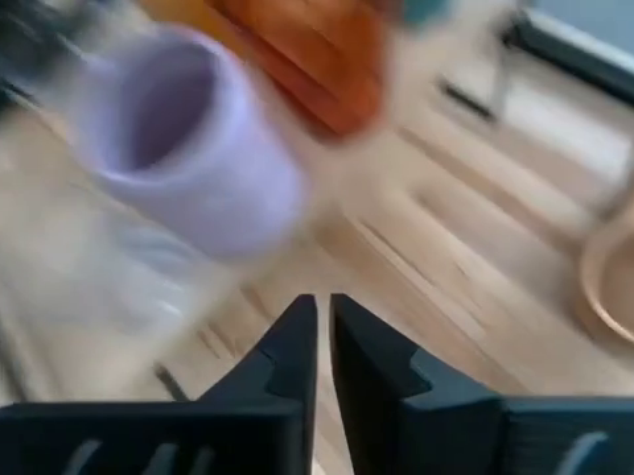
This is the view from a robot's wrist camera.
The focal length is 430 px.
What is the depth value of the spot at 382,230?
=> around 40.9 centimeters
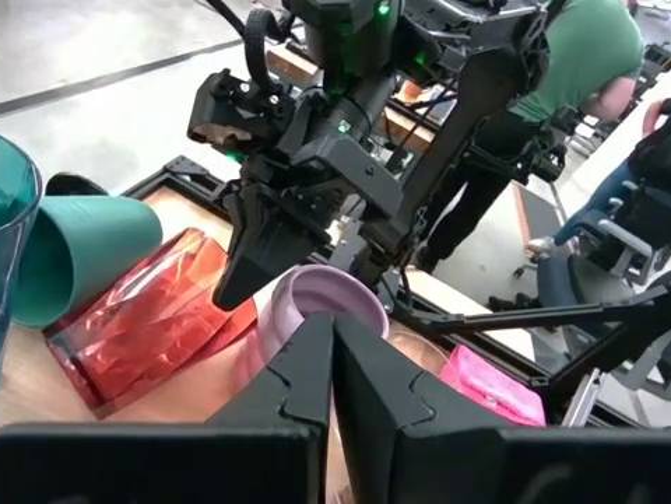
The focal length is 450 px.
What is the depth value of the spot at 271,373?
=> around 7.3 centimeters
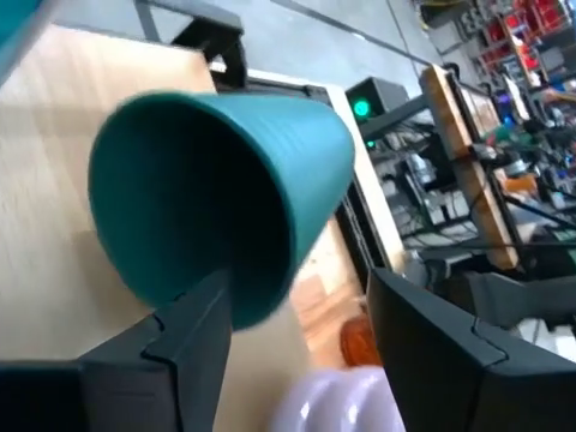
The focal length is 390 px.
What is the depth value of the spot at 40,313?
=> around 13.1 centimeters
